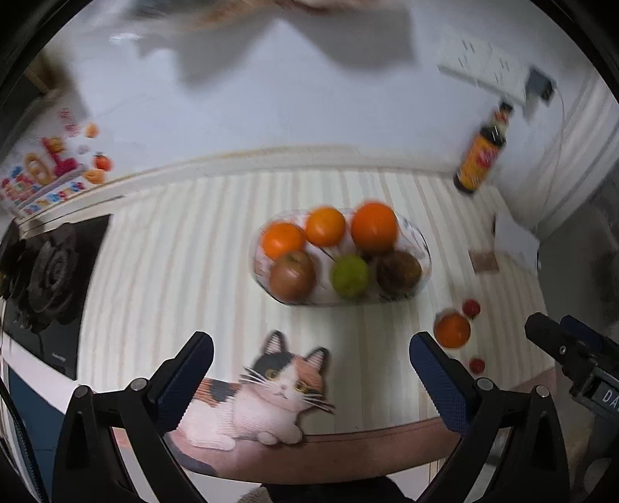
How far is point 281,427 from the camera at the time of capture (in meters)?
0.26

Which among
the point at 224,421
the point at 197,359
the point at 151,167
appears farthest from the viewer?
the point at 151,167

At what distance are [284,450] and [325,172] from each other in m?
0.50

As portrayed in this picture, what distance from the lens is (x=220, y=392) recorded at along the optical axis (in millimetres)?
277

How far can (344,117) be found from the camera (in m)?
0.39

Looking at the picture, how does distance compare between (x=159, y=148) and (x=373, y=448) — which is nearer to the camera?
(x=373, y=448)

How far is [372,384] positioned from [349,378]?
33 millimetres

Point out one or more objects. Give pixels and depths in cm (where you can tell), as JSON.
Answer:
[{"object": "glass bowl", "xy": [423, 248]}, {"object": "cat sticker", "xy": [261, 396], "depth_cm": 27.7}, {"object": "gas stove", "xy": [47, 271]}]

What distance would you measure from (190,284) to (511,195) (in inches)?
30.42

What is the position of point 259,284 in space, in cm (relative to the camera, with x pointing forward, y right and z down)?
(32.9, -7.1, 4.7)

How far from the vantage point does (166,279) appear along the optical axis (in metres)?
0.36

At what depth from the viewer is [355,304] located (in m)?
0.34

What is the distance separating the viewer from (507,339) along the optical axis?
301 mm

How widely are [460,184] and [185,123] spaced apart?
23.28 inches

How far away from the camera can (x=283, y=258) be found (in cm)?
30.2

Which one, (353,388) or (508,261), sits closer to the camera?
(353,388)

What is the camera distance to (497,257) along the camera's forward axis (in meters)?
0.38

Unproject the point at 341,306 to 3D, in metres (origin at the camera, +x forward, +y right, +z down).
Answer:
(0.342, 0.047, 0.080)
